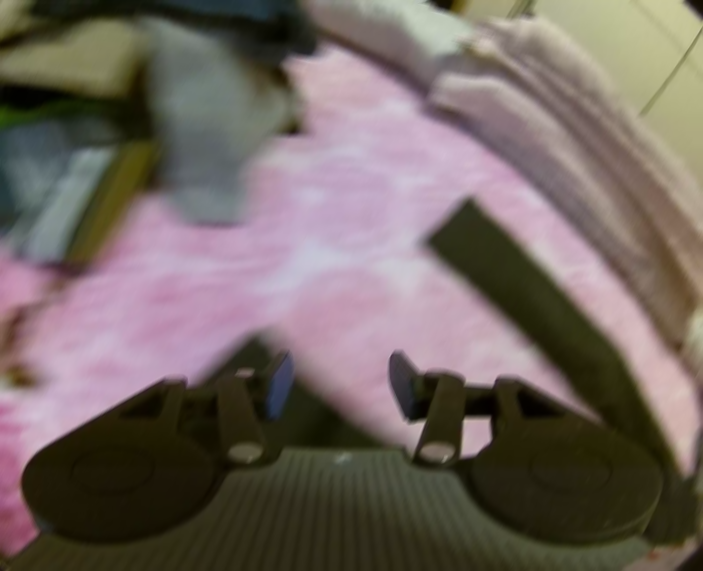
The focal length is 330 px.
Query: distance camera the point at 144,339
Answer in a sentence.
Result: The distance between the camera and the point at 144,339 comes out to 186 mm.
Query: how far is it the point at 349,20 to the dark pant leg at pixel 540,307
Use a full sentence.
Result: Between the point at 349,20 and the dark pant leg at pixel 540,307, the distance is 612 mm.
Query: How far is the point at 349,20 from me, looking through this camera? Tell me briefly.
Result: The scene depth at the point at 349,20 is 496 mm.
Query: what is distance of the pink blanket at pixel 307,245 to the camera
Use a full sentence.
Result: From the lens, the pink blanket at pixel 307,245 is about 282 mm away.
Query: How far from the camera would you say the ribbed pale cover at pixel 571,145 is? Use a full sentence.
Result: From where the picture was taken, the ribbed pale cover at pixel 571,145 is about 424 mm away.
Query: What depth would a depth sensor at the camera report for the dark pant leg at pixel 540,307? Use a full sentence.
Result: The dark pant leg at pixel 540,307 sits 348 mm from the camera.
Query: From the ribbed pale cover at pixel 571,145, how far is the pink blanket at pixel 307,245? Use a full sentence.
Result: From the ribbed pale cover at pixel 571,145 to the pink blanket at pixel 307,245 it is 489 mm.
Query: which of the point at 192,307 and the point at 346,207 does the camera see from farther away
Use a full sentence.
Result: Of the pair the point at 192,307 and the point at 346,207, the one farther out is the point at 346,207.
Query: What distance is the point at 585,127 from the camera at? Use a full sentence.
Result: From the lens, the point at 585,127 is about 393 mm away.
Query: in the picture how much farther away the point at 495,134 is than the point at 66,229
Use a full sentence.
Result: The distance from the camera to the point at 495,134 exceeds that to the point at 66,229 by 317 mm.
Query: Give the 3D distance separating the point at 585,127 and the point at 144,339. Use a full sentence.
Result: The distance from the point at 585,127 to the point at 144,339 is 652 mm.
